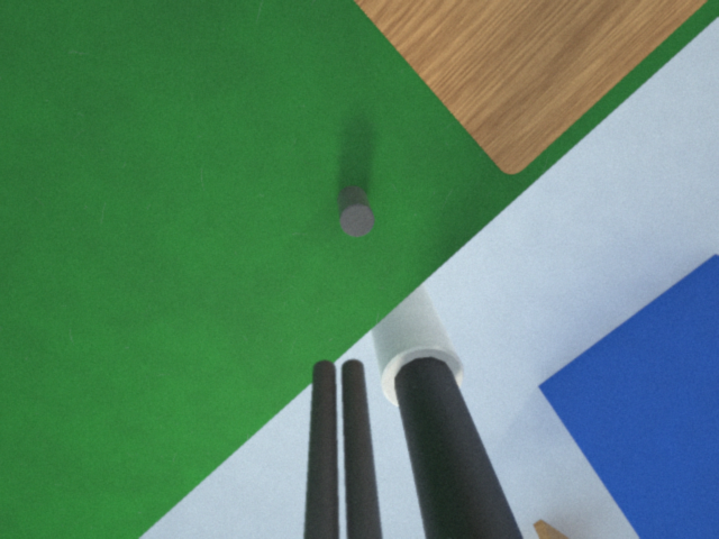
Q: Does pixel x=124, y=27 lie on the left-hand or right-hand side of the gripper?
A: left
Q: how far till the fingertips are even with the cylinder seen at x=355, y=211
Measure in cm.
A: 23.8 centimeters
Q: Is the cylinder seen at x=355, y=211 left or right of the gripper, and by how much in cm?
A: right 1.6 centimeters
